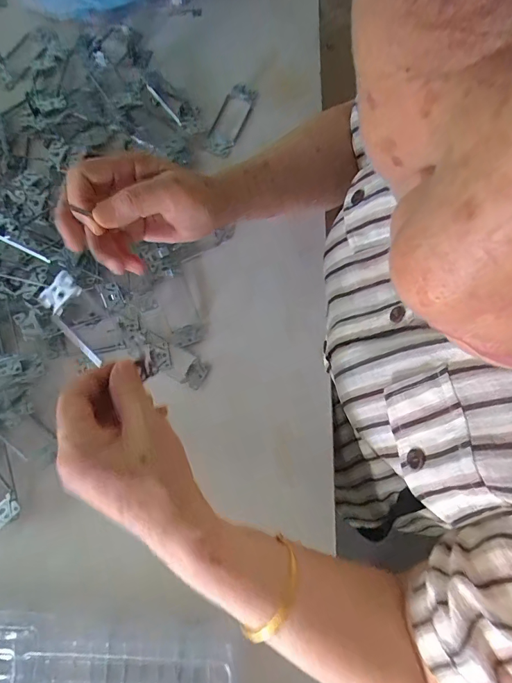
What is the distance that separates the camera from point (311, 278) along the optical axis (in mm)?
453

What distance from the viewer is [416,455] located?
25.5cm

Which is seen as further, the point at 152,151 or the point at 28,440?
the point at 152,151

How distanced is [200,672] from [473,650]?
0.22 metres

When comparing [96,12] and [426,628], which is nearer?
[426,628]

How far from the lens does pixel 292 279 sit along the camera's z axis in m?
0.46

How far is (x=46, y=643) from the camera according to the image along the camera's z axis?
327 mm

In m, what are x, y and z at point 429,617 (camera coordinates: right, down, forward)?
(0.115, 0.182, 0.259)

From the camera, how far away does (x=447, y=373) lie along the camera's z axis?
0.24 m

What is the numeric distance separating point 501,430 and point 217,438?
0.945 ft

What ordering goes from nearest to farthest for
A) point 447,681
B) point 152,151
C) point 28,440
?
1. point 447,681
2. point 28,440
3. point 152,151

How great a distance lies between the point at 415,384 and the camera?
0.841 feet

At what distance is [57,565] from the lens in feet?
1.28

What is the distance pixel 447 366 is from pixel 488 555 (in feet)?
0.36

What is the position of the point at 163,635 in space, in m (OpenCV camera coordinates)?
(-0.081, 0.256, 0.341)

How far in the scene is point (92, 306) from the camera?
436 millimetres

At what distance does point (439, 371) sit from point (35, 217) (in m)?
0.46

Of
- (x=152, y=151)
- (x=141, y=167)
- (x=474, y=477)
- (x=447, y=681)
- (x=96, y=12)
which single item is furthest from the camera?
(x=96, y=12)

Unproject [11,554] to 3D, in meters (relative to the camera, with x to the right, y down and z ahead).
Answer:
(-0.242, 0.211, 0.387)

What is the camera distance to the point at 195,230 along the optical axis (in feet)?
1.19

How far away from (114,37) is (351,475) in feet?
2.08

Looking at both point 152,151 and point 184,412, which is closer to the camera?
point 184,412

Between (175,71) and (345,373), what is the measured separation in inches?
19.29
